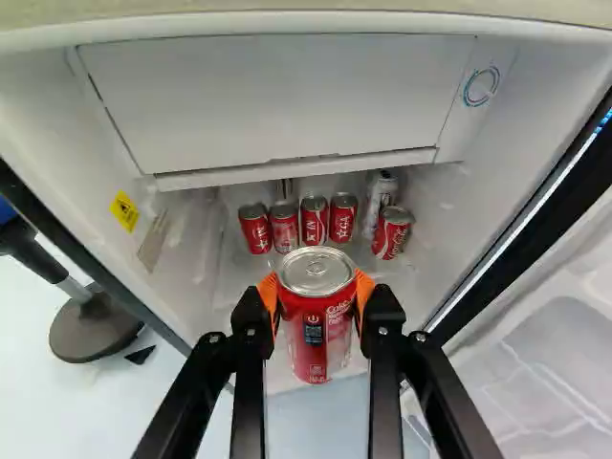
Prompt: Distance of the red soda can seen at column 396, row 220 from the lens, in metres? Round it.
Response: 0.42 m

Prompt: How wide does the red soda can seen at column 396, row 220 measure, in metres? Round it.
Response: 0.06 m

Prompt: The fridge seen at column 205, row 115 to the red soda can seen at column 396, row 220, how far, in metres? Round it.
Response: 0.34 m

